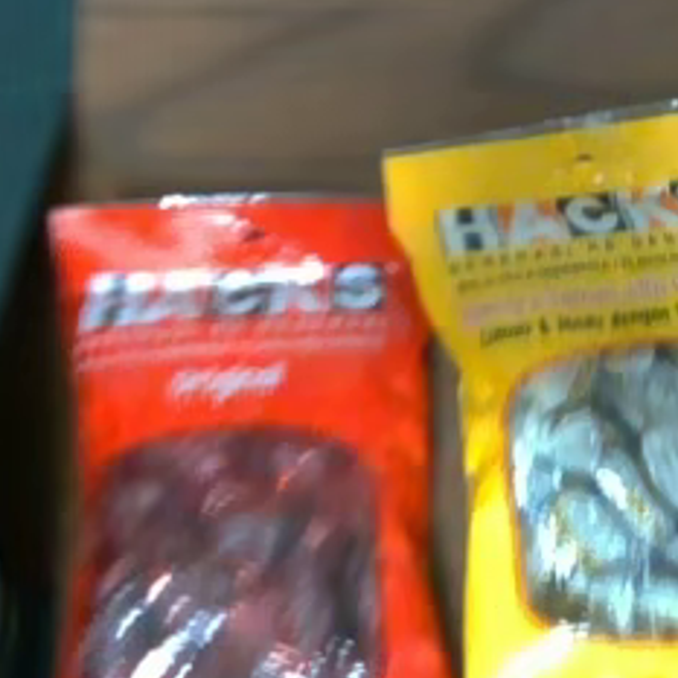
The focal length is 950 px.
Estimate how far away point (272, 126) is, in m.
0.318
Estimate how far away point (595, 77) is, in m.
0.321
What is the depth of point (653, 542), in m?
0.244
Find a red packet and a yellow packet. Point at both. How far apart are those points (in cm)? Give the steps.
Red packet: at (248, 656), depth: about 23.5 cm
Yellow packet: at (661, 592), depth: about 24.1 cm
Gap across the image: about 10.5 cm
Depth gap = 24.1 - 23.5 = 0.6 cm
Straight-line distance = sqrt(gap across the image^2 + depth gap^2) = sqrt(10.5^2 + 0.6^2) = 10.5 cm
